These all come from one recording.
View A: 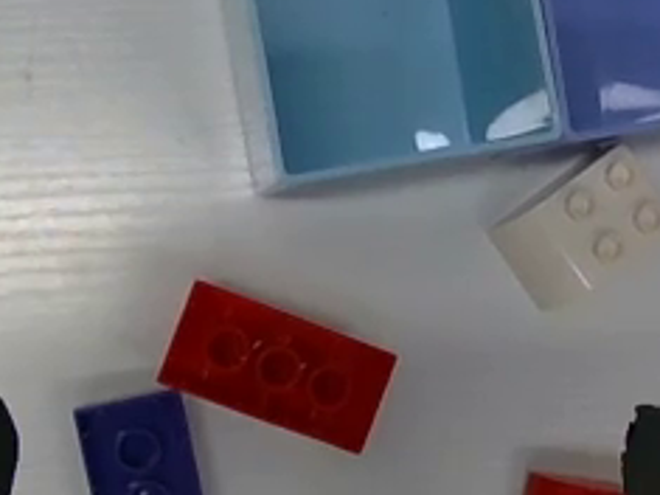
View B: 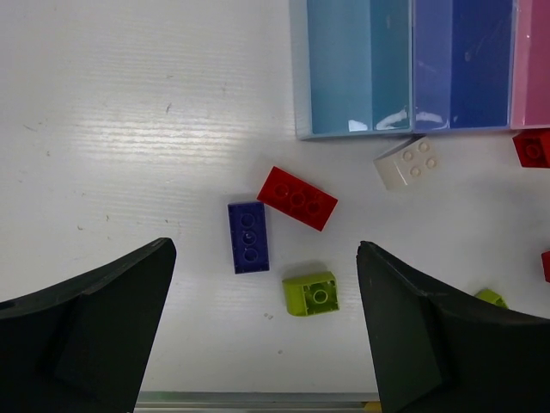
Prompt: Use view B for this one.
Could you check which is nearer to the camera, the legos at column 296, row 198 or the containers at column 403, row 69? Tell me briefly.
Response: the containers

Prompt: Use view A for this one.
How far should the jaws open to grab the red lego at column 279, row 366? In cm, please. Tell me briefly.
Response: Around 3.2 centimetres across.

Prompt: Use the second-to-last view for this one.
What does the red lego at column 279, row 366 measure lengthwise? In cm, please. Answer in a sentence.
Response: I make the red lego at column 279, row 366 about 6.4 centimetres.

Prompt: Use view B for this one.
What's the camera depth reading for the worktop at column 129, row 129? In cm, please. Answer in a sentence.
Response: The worktop at column 129, row 129 sits about 28.7 centimetres away.

